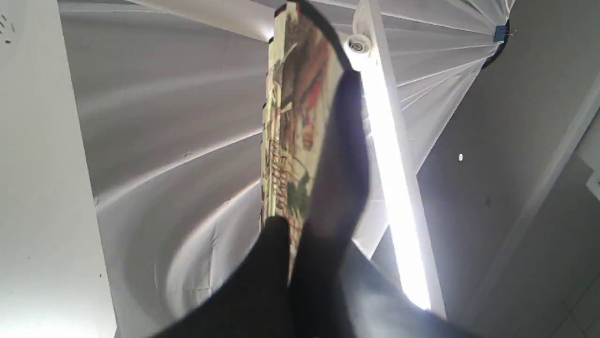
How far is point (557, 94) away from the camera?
2.977 meters

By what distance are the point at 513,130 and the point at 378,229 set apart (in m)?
1.913

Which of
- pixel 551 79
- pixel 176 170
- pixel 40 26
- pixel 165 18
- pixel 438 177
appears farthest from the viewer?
pixel 438 177

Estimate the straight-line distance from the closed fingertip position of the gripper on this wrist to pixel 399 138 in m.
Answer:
0.190

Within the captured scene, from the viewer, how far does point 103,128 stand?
1.439m

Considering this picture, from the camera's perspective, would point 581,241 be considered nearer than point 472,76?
No

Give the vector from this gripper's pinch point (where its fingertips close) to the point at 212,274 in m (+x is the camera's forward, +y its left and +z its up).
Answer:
(1.933, 0.404, -0.601)

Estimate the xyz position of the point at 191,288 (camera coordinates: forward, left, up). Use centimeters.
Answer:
(207.6, 50.9, -70.5)

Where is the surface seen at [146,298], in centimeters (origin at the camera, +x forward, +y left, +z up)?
(203.4, 71.1, -73.6)

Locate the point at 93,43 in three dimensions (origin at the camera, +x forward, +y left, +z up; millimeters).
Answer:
(1327, 629, 314)

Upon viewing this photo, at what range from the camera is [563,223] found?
318.2cm

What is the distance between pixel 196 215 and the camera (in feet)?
5.788

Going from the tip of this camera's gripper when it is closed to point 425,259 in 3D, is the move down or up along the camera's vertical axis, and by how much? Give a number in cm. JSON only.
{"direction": "down", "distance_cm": 4.2}

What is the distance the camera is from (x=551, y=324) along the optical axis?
339.0 centimetres

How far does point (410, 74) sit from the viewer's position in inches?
60.92

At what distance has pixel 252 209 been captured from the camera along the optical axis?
1.821m

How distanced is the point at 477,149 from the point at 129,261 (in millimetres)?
2989

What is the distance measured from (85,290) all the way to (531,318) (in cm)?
388.0

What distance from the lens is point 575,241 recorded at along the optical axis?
122.92 inches

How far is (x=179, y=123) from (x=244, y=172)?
1.077ft

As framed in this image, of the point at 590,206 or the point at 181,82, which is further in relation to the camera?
the point at 590,206

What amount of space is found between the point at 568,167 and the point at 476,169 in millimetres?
770

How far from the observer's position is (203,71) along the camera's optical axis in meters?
1.437

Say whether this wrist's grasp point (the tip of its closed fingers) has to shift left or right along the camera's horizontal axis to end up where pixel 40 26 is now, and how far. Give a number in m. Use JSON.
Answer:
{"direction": "left", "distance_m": 0.276}

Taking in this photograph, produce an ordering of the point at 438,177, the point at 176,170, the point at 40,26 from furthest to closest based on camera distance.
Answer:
the point at 438,177 > the point at 176,170 > the point at 40,26

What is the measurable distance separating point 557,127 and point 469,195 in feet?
3.422

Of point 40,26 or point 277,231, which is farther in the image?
point 40,26
